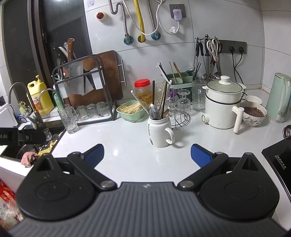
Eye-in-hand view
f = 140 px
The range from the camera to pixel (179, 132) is 57 centimeters.
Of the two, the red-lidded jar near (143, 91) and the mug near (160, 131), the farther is the red-lidded jar.
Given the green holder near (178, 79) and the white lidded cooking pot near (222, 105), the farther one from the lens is the green holder.
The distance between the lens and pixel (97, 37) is 66 centimeters.
